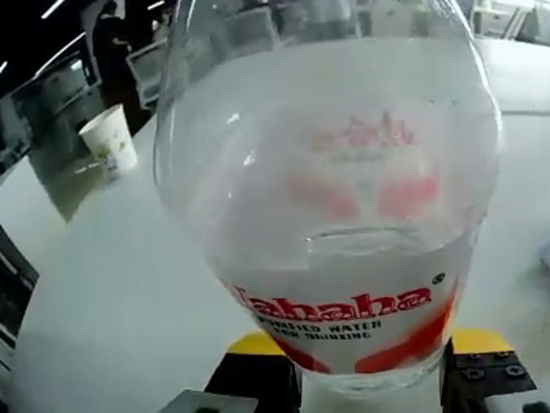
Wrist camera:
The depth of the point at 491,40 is 60 cm.
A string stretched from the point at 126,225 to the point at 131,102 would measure 297 cm.
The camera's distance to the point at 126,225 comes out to 27 cm.
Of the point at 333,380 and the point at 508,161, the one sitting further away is the point at 508,161.
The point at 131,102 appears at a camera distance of 265 cm.
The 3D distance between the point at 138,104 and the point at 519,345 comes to 318 cm.
